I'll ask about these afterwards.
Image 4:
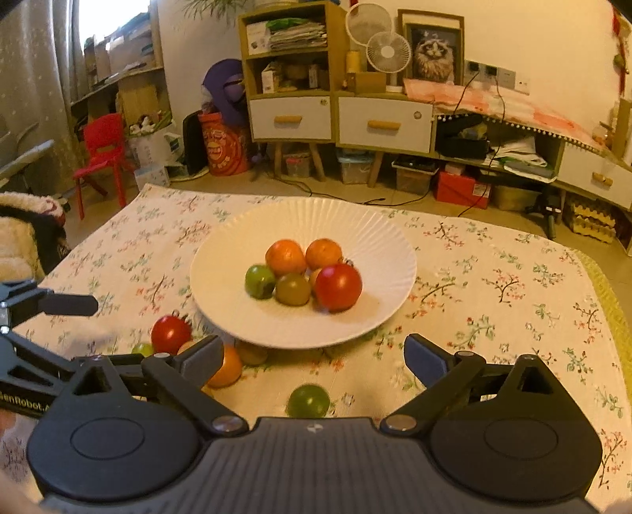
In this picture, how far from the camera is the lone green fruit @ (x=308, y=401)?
17.9 cm

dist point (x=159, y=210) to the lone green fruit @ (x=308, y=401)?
42.8 cm

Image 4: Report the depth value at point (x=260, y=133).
117.9 cm

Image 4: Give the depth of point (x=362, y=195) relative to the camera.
115.3 cm

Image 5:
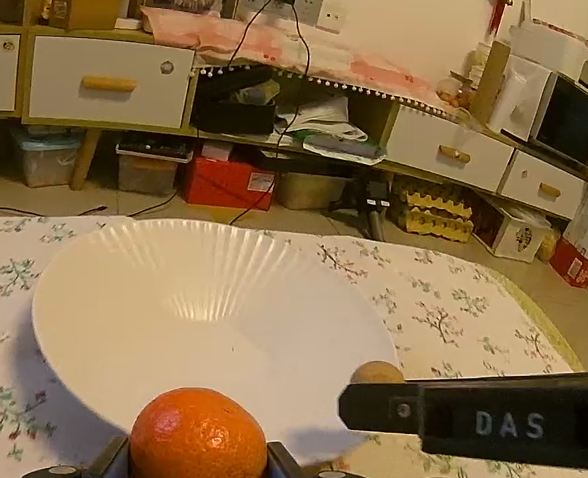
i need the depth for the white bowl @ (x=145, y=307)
29.6 cm

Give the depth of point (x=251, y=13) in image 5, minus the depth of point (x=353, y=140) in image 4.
22.3 cm

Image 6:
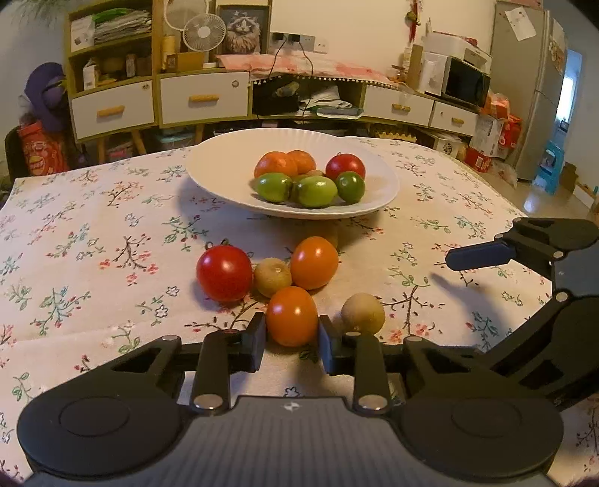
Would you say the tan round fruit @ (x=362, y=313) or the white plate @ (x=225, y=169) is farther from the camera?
the white plate

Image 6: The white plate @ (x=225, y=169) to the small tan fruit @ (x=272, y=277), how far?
15.3 cm

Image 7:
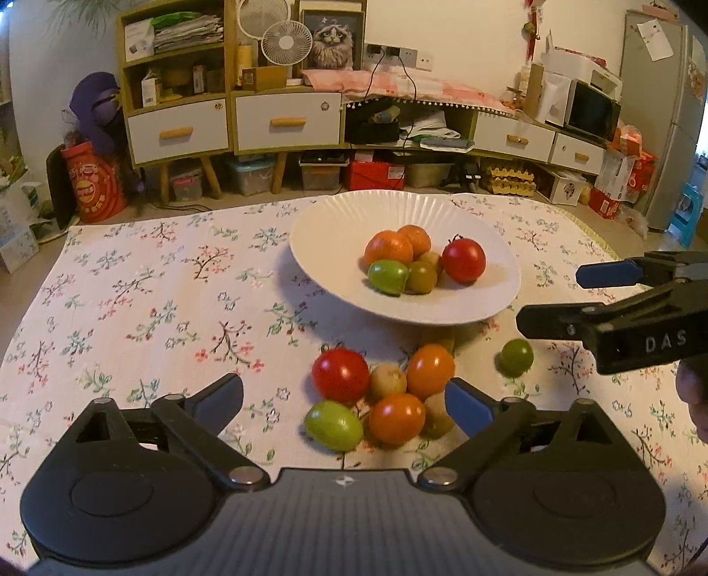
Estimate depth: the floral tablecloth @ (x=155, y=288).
27.8 cm

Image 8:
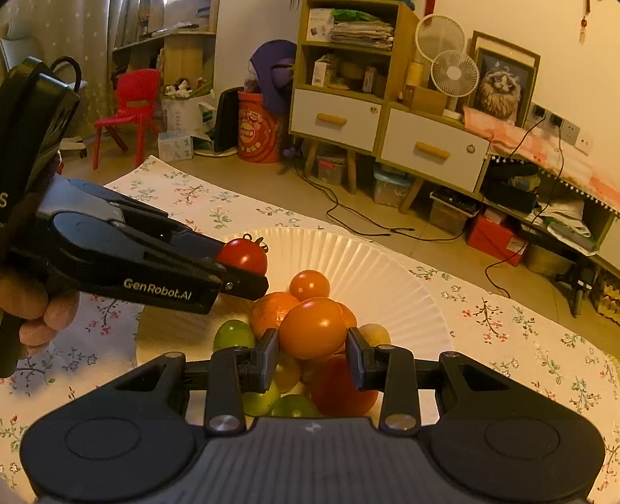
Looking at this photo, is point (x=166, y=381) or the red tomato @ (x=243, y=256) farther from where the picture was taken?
the red tomato @ (x=243, y=256)

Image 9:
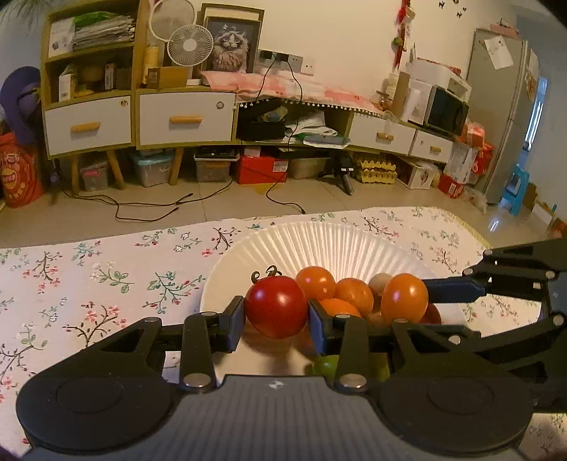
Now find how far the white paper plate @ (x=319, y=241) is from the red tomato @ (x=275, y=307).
11.5 cm

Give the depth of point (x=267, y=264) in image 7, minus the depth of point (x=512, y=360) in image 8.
10.1 cm

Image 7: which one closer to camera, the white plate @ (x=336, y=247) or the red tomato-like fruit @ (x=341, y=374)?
the red tomato-like fruit

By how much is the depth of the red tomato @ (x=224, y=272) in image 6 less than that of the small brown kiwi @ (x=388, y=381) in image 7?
3.6 cm

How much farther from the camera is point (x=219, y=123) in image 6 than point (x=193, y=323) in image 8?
87.3 cm

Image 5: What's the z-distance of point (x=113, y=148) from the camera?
118.1 cm

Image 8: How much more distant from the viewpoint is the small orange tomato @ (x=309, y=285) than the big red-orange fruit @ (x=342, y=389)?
7.1 cm

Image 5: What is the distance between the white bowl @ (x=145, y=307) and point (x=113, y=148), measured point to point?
99.2 cm

